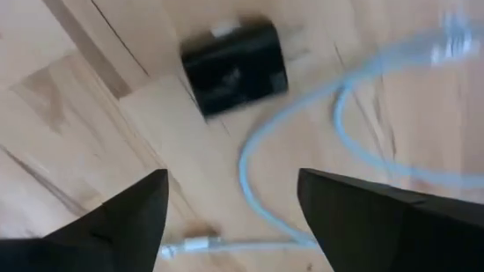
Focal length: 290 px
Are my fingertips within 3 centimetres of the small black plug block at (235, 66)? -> no
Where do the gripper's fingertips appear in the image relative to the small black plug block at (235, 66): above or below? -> below
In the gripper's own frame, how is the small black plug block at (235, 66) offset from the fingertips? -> right 0.3 centimetres, up 3.8 centimetres, forward 3.3 centimetres
